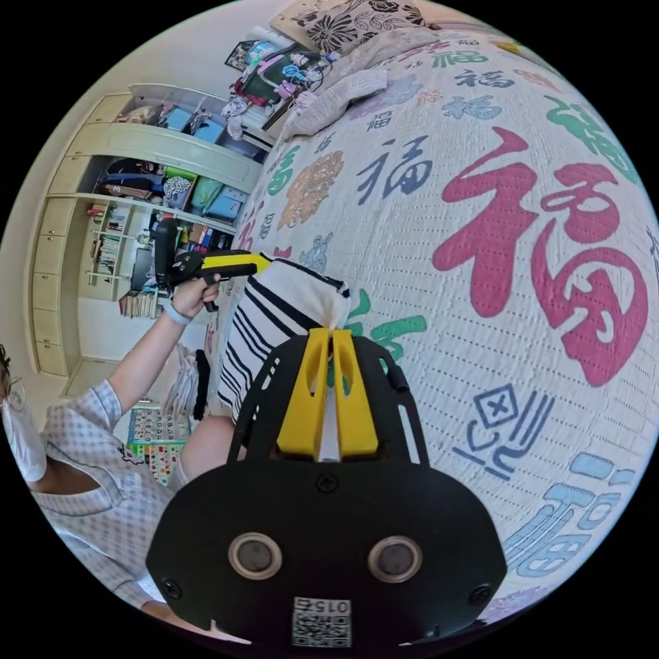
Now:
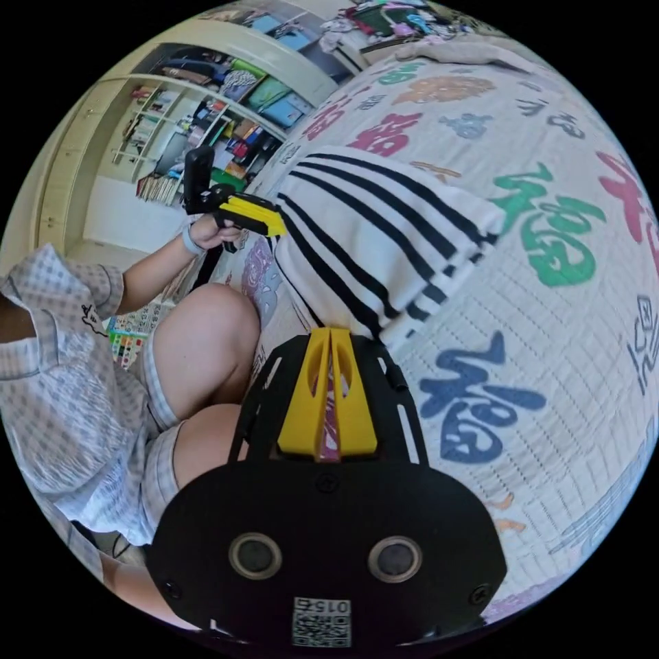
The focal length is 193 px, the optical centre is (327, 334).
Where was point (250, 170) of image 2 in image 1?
hidden
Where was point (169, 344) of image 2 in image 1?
[193, 465]
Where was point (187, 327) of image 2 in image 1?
[201, 453]
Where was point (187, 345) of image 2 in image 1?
[205, 464]
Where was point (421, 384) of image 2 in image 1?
hidden
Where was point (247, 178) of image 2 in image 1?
hidden
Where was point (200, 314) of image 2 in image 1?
[207, 443]
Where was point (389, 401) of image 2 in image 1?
on the gripper
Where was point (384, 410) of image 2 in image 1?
on the gripper
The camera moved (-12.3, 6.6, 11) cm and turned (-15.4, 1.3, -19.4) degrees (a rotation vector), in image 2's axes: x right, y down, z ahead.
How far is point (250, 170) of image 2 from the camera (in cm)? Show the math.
Same point in image 1: hidden, so can't triangulate
Estimated depth: about 164.3 cm
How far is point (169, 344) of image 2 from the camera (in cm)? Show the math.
Same point in image 1: (193, 465)
Lens distortion: too large to triangulate
Estimated depth: about 22.1 cm
